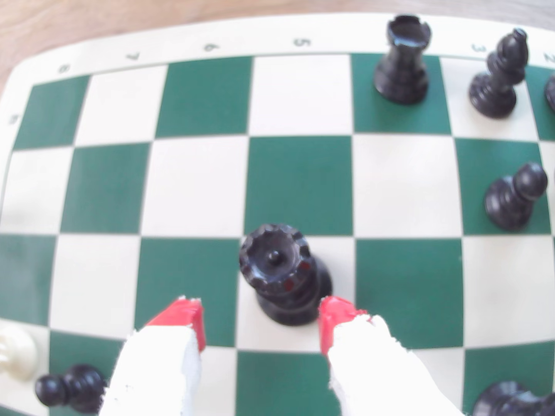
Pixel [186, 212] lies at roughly 16.2 cm from the camera.
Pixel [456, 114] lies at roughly 16.3 cm from the camera.
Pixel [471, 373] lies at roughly 13.3 cm from the camera.
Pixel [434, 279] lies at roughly 14.5 cm from the camera.
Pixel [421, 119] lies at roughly 16.4 cm from the camera.
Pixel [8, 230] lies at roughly 17.0 cm from the camera.
